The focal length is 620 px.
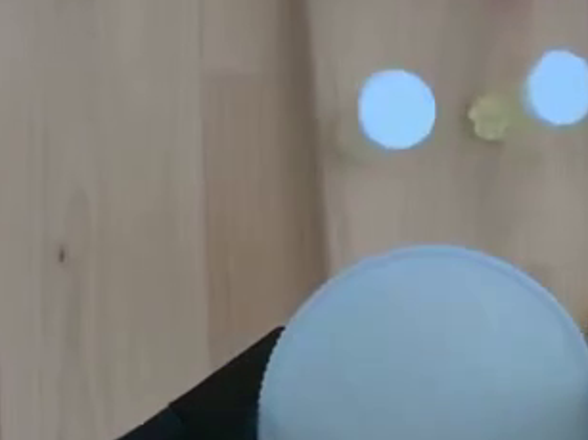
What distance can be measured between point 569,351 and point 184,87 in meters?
0.254

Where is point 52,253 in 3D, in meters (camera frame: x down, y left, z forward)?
(0.016, 0.109, 0.296)

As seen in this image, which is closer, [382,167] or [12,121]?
[382,167]

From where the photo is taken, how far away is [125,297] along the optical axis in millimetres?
299

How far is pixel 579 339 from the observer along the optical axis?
0.260ft

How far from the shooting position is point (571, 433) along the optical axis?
76mm

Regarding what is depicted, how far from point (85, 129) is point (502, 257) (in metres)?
0.199

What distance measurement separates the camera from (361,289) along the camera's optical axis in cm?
8.1

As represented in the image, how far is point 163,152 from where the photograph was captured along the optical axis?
0.302 m

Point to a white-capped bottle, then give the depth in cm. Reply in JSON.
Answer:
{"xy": [433, 410], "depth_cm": 7.7}

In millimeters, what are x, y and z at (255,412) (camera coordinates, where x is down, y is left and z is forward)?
(23, 4, 75)

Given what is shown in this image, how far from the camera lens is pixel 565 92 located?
0.215m

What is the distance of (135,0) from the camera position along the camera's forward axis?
0.301 meters

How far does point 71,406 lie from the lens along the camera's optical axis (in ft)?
0.972

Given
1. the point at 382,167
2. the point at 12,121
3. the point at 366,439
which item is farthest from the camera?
the point at 12,121

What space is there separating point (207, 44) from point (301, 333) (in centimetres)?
24.8

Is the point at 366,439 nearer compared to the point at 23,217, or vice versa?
the point at 366,439
